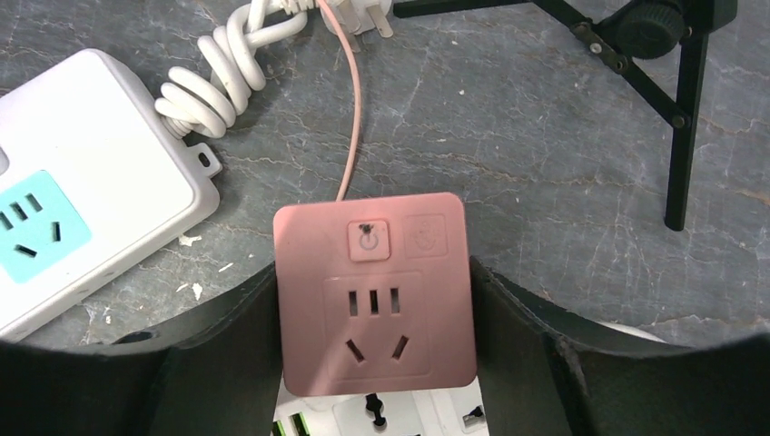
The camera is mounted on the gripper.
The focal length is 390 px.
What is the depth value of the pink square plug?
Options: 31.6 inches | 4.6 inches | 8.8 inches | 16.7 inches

4.6 inches

